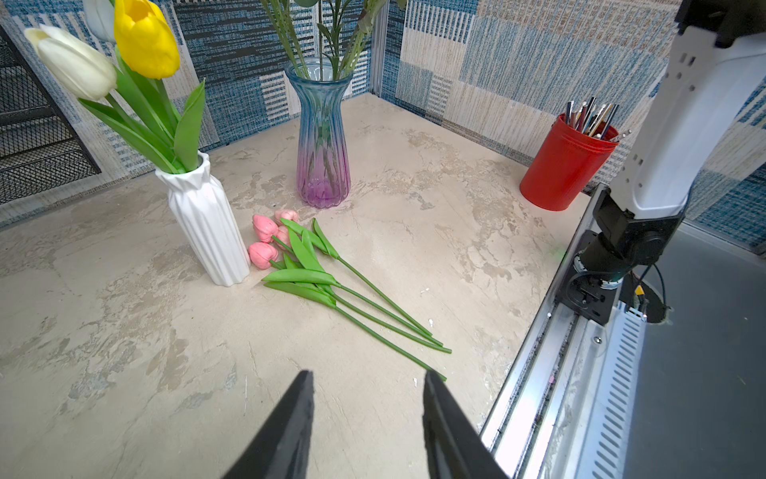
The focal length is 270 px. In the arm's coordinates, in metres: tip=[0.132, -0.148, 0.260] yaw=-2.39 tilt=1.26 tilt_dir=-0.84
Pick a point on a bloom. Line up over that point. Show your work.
Bloom: pixel (78, 65)
Going straight down, the gripper lands at: (355, 472)
Error right in the picture ≈ -0.191 m
Error up in the picture ≈ 0.162 m
Picture right, in the arm's axes = (cos(yaw), sin(yaw)) = (cos(-2.39), sin(-2.39)) = (-0.731, -0.683)
Picture up, in the arm's axes = (-sin(yaw), cos(yaw)) = (0.683, -0.731)
Move = error right × picture right + error up × picture up = -0.191 × (-0.731, -0.683) + 0.162 × (0.683, -0.731) = (0.250, 0.012) m
Goal = tip + move = (0.132, -0.148) + (0.250, 0.012) = (0.382, -0.136) m
Length of the move = √(0.250² + 0.012²) = 0.250 m
Lined up already (within 0.02 m)? 0.250 ≥ 0.02, so no
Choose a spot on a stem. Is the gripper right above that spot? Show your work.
Stem: pixel (339, 310)
Going straight down, the gripper lands at: (355, 472)
Error right in the picture ≈ -0.029 m
Error up in the picture ≈ 0.164 m
Picture right, in the arm's axes = (cos(yaw), sin(yaw)) = (cos(-2.39), sin(-2.39)) = (-0.731, -0.683)
Picture up, in the arm's axes = (-sin(yaw), cos(yaw)) = (0.683, -0.731)
Move = error right × picture right + error up × picture up = -0.029 × (-0.731, -0.683) + 0.164 × (0.683, -0.731) = (0.133, -0.100) m
Goal = tip + move = (0.132, -0.148) + (0.133, -0.100) = (0.265, -0.248) m
Length of the move = √(0.133² + (-0.100)²) = 0.166 m
Lined up (within 0.02 m)? 0.166 ≥ 0.02, so no
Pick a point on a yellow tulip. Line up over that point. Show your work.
Yellow tulip: pixel (145, 37)
Going straight down, the gripper lands at: (355, 472)
Error right in the picture ≈ -0.141 m
Error up in the picture ≈ 0.163 m
Picture right, in the arm's axes = (cos(yaw), sin(yaw)) = (cos(-2.39), sin(-2.39)) = (-0.731, -0.683)
Picture up, in the arm's axes = (-sin(yaw), cos(yaw)) = (0.683, -0.731)
Move = error right × picture right + error up × picture up = -0.141 × (-0.731, -0.683) + 0.163 × (0.683, -0.731) = (0.214, -0.023) m
Goal = tip + move = (0.132, -0.148) + (0.214, -0.023) = (0.346, -0.171) m
Length of the move = √(0.214² + (-0.023)²) = 0.215 m
Lined up already (within 0.02 m)? 0.215 ≥ 0.02, so no
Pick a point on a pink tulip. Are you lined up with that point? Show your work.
Pink tulip: pixel (261, 252)
Going straight down, the gripper lands at: (355, 472)
Error right in the picture ≈ -0.149 m
Error up in the picture ≈ 0.235 m
Picture right, in the arm's axes = (cos(yaw), sin(yaw)) = (cos(-2.39), sin(-2.39)) = (-0.731, -0.683)
Picture up, in the arm's axes = (-sin(yaw), cos(yaw)) = (0.683, -0.731)
Move = error right × picture right + error up × picture up = -0.149 × (-0.731, -0.683) + 0.235 × (0.683, -0.731) = (0.269, -0.070) m
Goal = tip + move = (0.132, -0.148) + (0.269, -0.070) = (0.401, -0.218) m
Length of the move = √(0.269² + (-0.070)²) = 0.278 m
Lined up (within 0.02 m)? 0.278 ≥ 0.02, so no
